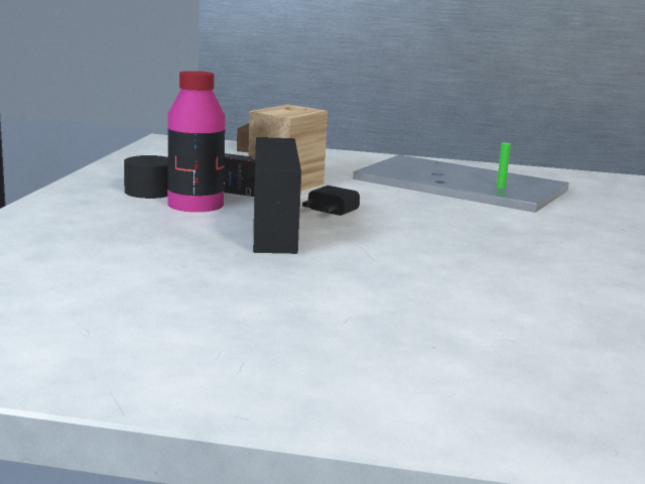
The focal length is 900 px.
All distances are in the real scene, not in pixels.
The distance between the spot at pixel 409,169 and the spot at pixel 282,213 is 31 cm.
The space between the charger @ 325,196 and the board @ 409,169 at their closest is 10 cm.
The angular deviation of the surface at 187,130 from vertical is 1 deg.
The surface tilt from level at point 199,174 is 90 deg.
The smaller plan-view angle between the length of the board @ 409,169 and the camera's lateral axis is 30 deg.
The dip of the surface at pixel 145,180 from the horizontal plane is 90 deg.
